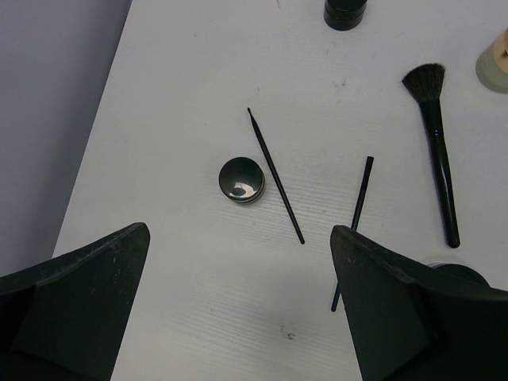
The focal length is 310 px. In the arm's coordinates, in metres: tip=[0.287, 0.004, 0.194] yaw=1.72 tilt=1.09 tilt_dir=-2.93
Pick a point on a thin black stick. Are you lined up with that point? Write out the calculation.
Thin black stick: at (255, 125)
Where the gripper would land if lowered vertically: (265, 247)
Gap right in the picture ≈ -0.011 m
Gap up in the picture ≈ 0.134 m
Picture right, in the arm's axes = (cos(yaw), sin(yaw)) = (cos(1.72), sin(1.72)) = (-0.149, 0.989)
Picture up, in the arm's axes = (-sin(yaw), cos(yaw)) = (-0.989, -0.149)
Move = gap right × picture right + gap up × picture up = -0.011 × (-0.149, 0.989) + 0.134 × (-0.989, -0.149) = (-0.131, -0.031) m
Goal = tip + move = (0.287, 0.004) + (-0.131, -0.031) = (0.156, -0.027) m
Length of the move = √((-0.131)² + (-0.031)²) = 0.135 m
Lined up (within 0.02 m)? 0.135 ≥ 0.02, so no
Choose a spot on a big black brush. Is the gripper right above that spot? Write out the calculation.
Big black brush: at (424, 79)
Where the gripper would land if lowered vertically: (265, 247)
Gap right in the picture ≈ 0.167 m
Gap up in the picture ≈ 0.169 m
Picture right, in the arm's axes = (cos(yaw), sin(yaw)) = (cos(1.72), sin(1.72)) = (-0.149, 0.989)
Picture up, in the arm's axes = (-sin(yaw), cos(yaw)) = (-0.989, -0.149)
Move = gap right × picture right + gap up × picture up = 0.167 × (-0.149, 0.989) + 0.169 × (-0.989, -0.149) = (-0.192, 0.140) m
Goal = tip + move = (0.287, 0.004) + (-0.192, 0.140) = (0.095, 0.144) m
Length of the move = √((-0.192)² + 0.140²) = 0.238 m
Lined up (within 0.02 m)? 0.238 ≥ 0.02, so no
